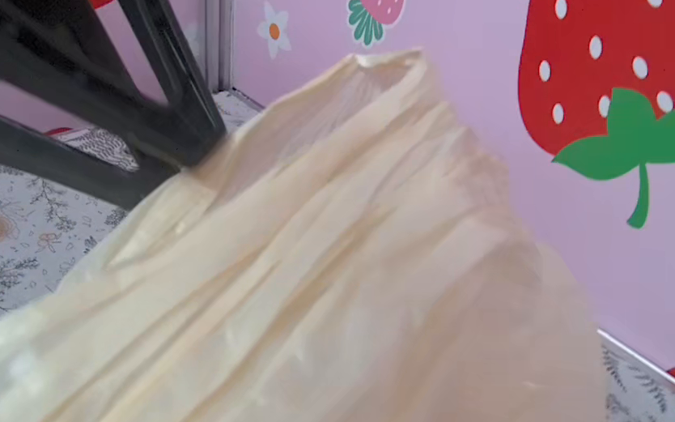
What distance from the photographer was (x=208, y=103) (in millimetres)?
131

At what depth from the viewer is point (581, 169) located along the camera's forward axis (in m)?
0.494

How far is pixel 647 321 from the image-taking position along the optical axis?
48.5 cm

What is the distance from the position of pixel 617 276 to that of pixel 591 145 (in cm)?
11.3

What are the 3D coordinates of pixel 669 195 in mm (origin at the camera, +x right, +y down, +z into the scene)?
(267, -9, 451)

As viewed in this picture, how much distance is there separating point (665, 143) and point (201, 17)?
0.573 meters

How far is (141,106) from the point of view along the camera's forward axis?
0.126m

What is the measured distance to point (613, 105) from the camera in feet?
1.520

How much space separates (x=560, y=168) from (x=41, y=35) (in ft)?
1.549

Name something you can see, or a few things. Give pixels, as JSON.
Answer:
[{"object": "bunched handle strip", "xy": [223, 338]}]

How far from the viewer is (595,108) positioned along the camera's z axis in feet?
1.554

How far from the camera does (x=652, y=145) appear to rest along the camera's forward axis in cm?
45.0

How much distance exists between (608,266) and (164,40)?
473 mm

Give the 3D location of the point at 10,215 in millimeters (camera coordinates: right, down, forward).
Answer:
(-303, 6, 494)

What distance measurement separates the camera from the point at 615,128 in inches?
18.35
